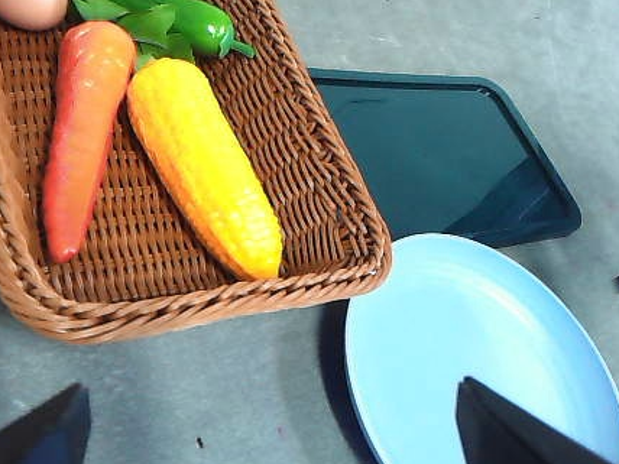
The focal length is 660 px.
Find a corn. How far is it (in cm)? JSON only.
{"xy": [182, 127], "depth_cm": 34.1}
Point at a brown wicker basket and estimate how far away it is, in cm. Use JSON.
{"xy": [141, 279], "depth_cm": 33.3}
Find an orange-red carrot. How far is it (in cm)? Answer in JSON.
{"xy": [99, 51], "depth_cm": 34.7}
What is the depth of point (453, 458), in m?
0.37
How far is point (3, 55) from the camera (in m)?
0.38
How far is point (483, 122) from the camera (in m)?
0.58
